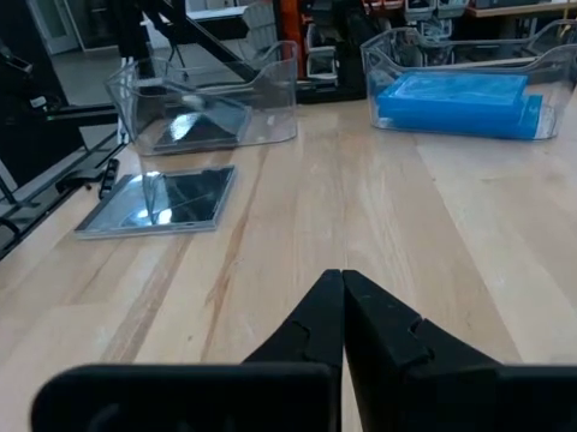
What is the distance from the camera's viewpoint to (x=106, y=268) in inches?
13.55

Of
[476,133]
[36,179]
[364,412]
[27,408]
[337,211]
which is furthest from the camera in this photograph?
[36,179]

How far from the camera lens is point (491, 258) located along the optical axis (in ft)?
0.939

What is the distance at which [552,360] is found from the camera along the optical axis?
0.681 feet

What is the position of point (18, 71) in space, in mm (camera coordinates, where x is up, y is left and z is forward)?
(245, 456, 681)

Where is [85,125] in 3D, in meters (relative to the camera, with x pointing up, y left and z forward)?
(0.166, 0.370, 0.732)

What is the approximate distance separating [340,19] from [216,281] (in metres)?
0.463

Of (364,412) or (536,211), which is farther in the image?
(536,211)

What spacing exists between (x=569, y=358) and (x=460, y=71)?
42.4 centimetres

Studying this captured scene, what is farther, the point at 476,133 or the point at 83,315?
the point at 476,133

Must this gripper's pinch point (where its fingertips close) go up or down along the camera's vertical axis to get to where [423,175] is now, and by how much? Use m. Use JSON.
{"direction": "up", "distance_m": 0.062}

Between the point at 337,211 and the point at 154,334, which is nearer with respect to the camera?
the point at 154,334

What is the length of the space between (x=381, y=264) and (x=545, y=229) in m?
0.138

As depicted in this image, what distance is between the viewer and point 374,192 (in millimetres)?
394

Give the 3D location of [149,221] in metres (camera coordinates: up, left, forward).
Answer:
(-0.005, 0.139, 0.399)

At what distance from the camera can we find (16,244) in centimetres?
39.8

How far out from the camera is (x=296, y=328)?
71mm

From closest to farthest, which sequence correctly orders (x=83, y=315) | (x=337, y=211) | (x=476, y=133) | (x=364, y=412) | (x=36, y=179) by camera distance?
(x=364, y=412), (x=83, y=315), (x=337, y=211), (x=476, y=133), (x=36, y=179)

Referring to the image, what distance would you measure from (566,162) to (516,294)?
22.6cm

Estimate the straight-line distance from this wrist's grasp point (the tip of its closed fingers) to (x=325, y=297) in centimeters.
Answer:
2.4

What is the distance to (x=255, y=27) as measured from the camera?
2.504 m

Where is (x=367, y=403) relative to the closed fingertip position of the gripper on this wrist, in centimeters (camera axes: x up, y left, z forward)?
(-1.9, -0.1, -2.9)

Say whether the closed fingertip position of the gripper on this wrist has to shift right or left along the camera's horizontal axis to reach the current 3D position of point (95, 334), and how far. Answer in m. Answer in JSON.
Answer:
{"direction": "left", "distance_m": 0.150}

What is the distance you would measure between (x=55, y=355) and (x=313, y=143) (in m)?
0.372

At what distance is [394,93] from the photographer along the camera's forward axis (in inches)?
20.18

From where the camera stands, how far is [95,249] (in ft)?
1.217

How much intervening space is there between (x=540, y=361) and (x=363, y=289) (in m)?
0.182
